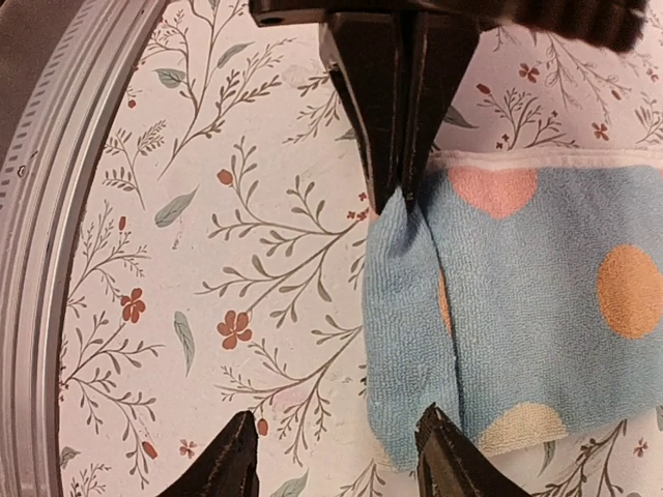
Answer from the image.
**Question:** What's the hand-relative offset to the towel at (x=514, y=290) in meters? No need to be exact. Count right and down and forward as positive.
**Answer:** (0.07, -0.01, 0.05)

